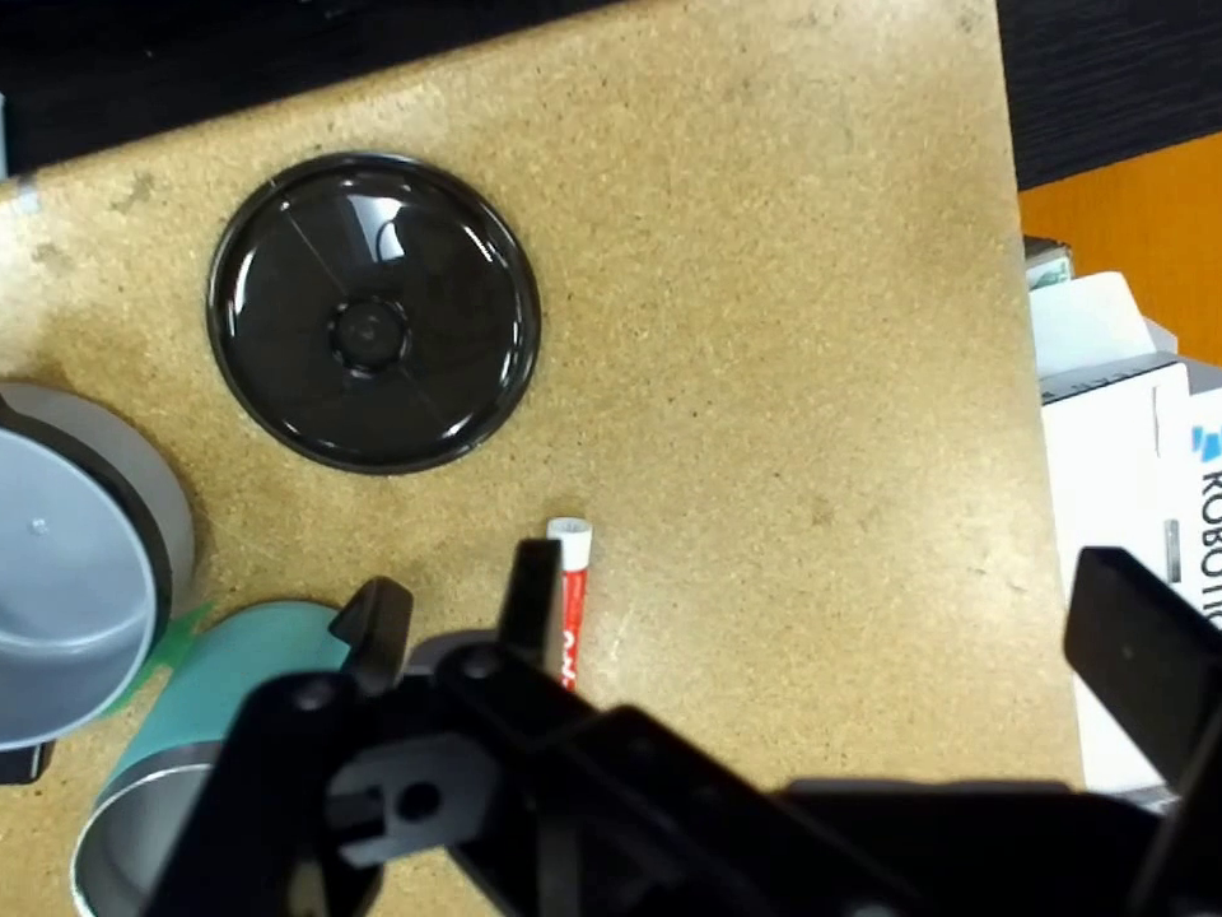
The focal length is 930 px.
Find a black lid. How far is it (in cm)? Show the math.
Position in the image: (373, 313)
Endpoints: (208, 313), (537, 313)
Apparent size = 537 - 208 = 329 px
True size: about 12.0 cm
Distance from the camera = focal length * true size / apparent size = 930 * 12.0 / 329 = 33.9 cm
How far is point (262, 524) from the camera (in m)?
0.382
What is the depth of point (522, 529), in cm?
39.8
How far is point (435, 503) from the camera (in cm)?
38.9
